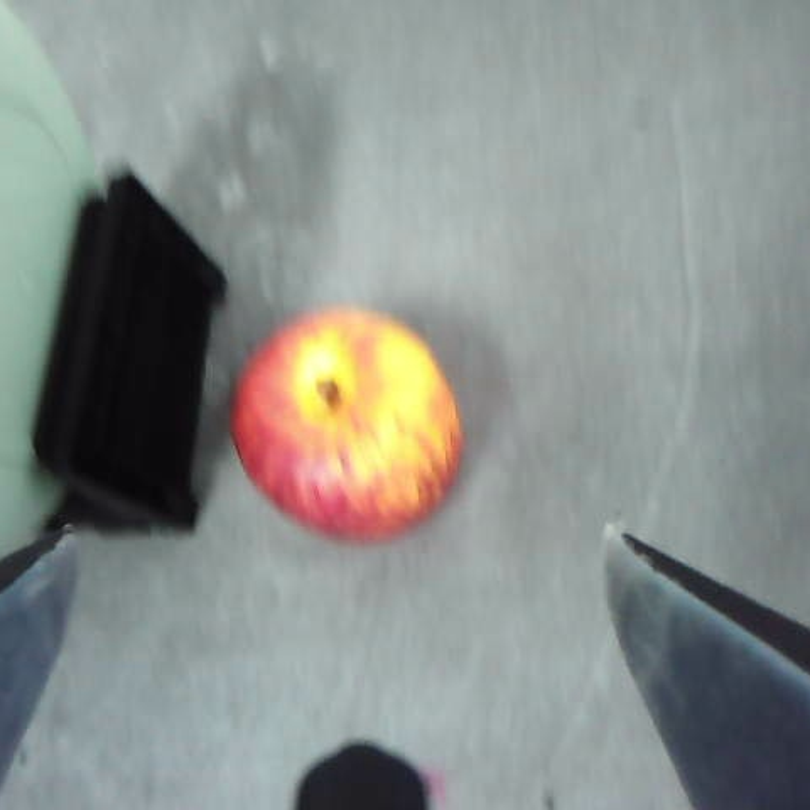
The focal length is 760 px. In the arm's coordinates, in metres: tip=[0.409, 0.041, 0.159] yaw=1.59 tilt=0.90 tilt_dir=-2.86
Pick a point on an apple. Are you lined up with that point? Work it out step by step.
Apple: at (350, 424)
Going straight down, the gripper lands at: (476, 671)
Offset right in the image: about -0.023 m
Offset up in the image: about 0.061 m
Image right, in the arm's axes = (cos(yaw), sin(yaw)) = (cos(1.59), sin(1.59)) = (-0.019, 1.000)
Image up, in the arm's axes = (-sin(yaw), cos(yaw)) = (-1.000, -0.019)
Move = offset right * image right + offset up * image up = -0.023 * (-0.019, 1.000) + 0.061 * (-1.000, -0.019) = (-0.061, -0.024) m
Goal = tip + move = (0.409, 0.041) + (-0.061, -0.024) = (0.348, 0.017) m
Length of the move = sqrt((-0.061)^2 + (-0.024)^2) = 0.066 m
Lined up (within 0.02 m)? 0.066 >= 0.02, so no
